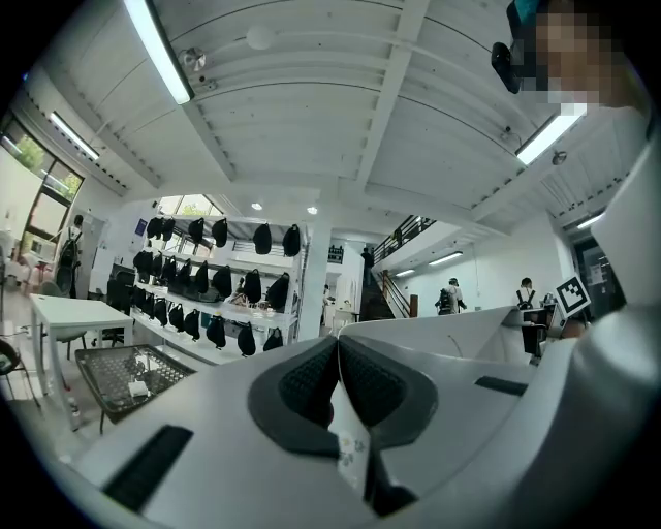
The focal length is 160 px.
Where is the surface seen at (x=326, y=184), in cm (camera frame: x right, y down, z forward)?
(-8.1, -103.8, 194.0)

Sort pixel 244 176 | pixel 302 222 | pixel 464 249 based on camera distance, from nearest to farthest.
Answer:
pixel 302 222 → pixel 244 176 → pixel 464 249

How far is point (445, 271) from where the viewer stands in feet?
13.259

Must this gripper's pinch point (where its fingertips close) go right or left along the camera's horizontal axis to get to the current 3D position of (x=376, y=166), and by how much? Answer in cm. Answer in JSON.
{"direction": "right", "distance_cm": 52.7}

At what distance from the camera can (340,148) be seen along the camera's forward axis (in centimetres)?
152.2

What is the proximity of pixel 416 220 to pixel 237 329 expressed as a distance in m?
5.569

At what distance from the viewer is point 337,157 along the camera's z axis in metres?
1.662

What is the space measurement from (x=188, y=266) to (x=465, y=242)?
5.096 metres

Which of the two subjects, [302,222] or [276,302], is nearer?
[276,302]

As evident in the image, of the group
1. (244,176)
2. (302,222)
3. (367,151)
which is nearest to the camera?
(302,222)

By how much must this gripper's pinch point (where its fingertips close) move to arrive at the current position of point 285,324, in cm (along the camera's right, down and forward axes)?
(-36.3, 41.5, 98.7)

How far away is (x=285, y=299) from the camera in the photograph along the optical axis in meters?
1.126

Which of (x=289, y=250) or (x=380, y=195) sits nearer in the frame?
(x=289, y=250)

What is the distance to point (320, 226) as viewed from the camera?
1818mm

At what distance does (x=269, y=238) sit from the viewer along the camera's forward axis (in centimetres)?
122.0

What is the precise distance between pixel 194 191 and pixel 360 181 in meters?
2.627

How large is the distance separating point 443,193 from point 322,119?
189.3cm

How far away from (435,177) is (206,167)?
3.266 m

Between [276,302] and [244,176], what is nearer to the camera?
[276,302]

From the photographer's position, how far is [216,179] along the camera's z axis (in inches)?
75.30

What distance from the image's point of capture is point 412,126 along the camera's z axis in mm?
1109

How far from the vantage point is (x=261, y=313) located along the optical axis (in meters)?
1.395

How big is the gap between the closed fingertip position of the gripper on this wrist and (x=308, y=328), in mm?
1594

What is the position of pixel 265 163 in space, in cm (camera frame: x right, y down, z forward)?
(-89.9, -132.9, 179.8)

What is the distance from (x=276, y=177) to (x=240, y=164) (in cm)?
57.2

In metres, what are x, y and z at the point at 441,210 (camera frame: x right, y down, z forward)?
(1.643, -0.794, 2.023)

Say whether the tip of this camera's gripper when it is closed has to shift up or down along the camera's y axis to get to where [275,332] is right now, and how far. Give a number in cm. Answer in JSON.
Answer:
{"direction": "down", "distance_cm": 46.2}
